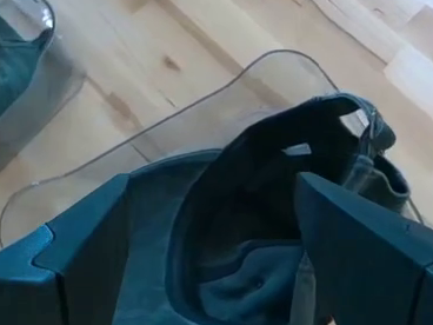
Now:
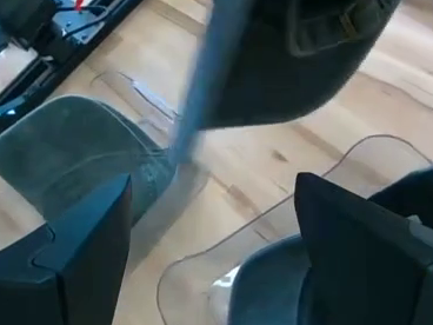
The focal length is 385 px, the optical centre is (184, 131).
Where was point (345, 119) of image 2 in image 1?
[248, 29]
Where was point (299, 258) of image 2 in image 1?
[178, 180]
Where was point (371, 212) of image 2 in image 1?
on the gripper
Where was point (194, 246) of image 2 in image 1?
[61, 163]
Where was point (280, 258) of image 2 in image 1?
[158, 181]
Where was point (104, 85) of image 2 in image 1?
out of view
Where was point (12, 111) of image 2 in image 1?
out of view
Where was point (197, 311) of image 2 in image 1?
hidden
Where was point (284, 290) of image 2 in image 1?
[158, 216]
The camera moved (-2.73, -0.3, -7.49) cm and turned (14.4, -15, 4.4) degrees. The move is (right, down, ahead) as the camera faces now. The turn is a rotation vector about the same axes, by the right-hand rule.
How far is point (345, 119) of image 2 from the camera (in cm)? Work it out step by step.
Same point in image 1: (248, 29)
Lens distortion: small
Without the rotation = (248, 29) rotated by (-14.4, 15, -4.4) degrees = (350, 116)
Disparity in x = 350 - 345 = 5 px, too small to triangulate
Depth by eye ≈ 45.7 cm
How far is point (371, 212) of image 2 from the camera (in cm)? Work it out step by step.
Same point in image 1: it moves with the camera, so can't triangulate
Depth by eye ≈ 8.0 cm
